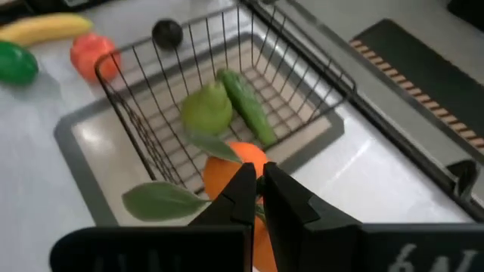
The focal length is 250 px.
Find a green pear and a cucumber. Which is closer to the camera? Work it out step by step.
Green pear: at (207, 105), depth ≈ 35.1 cm
Cucumber: at (247, 106), depth ≈ 40.0 cm
Comparison: 35.1 < 40.0
Closer: green pear
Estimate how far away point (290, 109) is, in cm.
44.7
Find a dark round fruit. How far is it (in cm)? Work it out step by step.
Location: (167, 32)
Endpoints: (152, 34), (182, 34)
Size in the image = 182 − 152 = 30 px
Real size ≈ 5.5 cm
Depth = focal length × real size ÷ size in the image = 250 × 5.5 ÷ 30 = 45.8 cm
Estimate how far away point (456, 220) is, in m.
0.375
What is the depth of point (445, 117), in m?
1.448
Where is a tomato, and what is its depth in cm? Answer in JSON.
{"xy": [93, 45], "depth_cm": 40.0}
